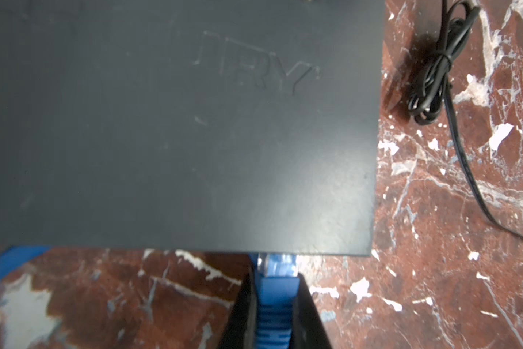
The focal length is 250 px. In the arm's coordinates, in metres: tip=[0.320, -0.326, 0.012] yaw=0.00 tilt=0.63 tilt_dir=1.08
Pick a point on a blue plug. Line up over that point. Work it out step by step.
Blue plug: at (275, 293)
Where the gripper would land: (272, 289)
Error right in the picture ≈ -0.005 m
Error up in the picture ≈ 0.007 m
Picture right, in the arm's axes = (cos(yaw), sin(yaw)) = (cos(0.00), sin(0.00)) = (1.000, 0.000)
Picture up, in the arm's axes = (-sin(yaw), cos(yaw)) = (0.000, 1.000)
Move = error right × picture right + error up × picture up = -0.005 × (1.000, 0.000) + 0.007 × (0.000, 1.000) = (-0.005, 0.007) m
New position = tip + move = (0.320, -0.326) + (-0.005, 0.007) = (0.315, -0.319) m
Distance to move = √((-0.005)² + 0.007²) = 0.009 m
Lined up before the move (within 0.02 m)? 0.009 < 0.02, so yes
